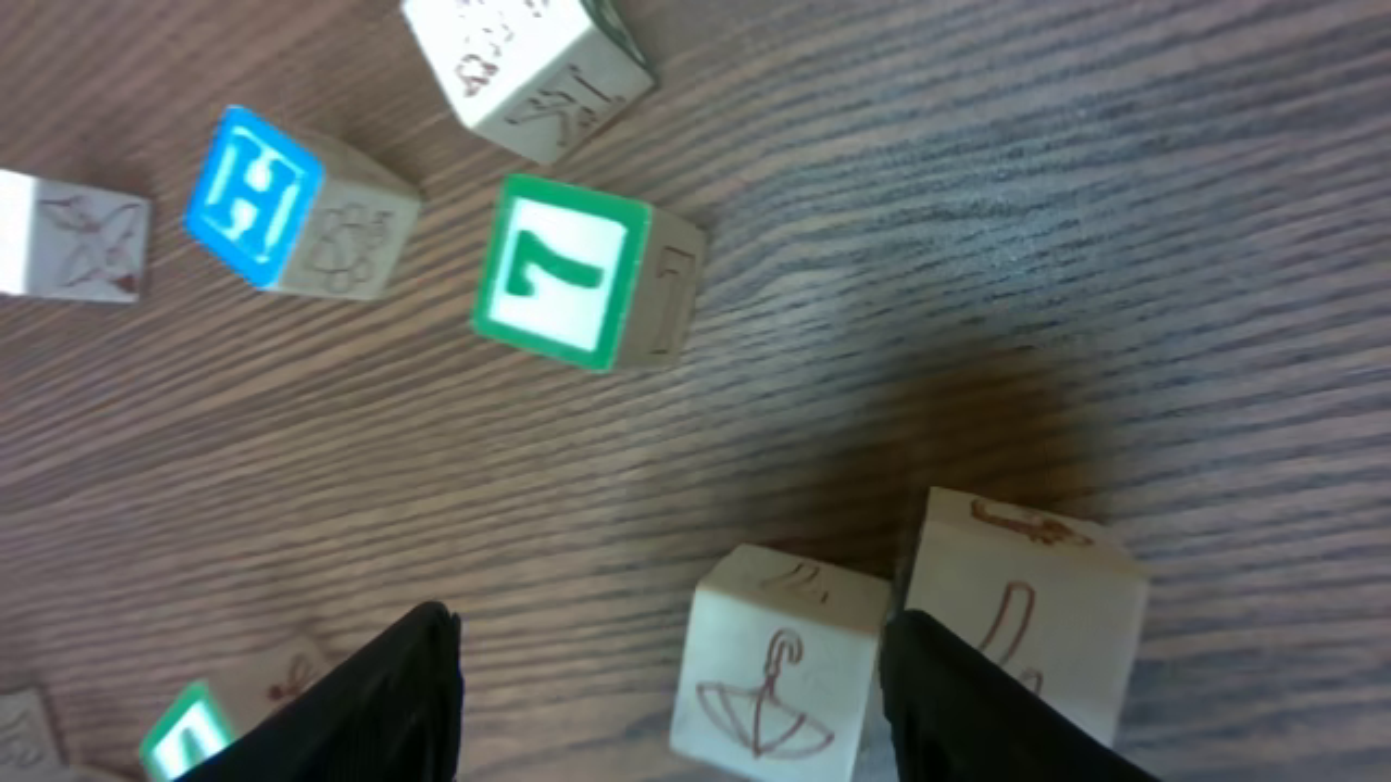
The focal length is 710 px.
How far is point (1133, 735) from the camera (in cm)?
12.0
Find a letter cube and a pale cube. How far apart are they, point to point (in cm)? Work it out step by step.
Letter cube: at (537, 64), depth: about 12.1 cm
Pale cube: at (1031, 585), depth: about 9.7 cm
Gap in the image plane: about 11.1 cm
Depth gap = 12.1 - 9.7 = 2.4 cm
Total distance = sqrt(gap in the image plane^2 + depth gap^2) = sqrt(11.1^2 + 2.4^2) = 11.4 cm
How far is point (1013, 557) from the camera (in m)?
0.098
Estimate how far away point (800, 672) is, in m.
0.110
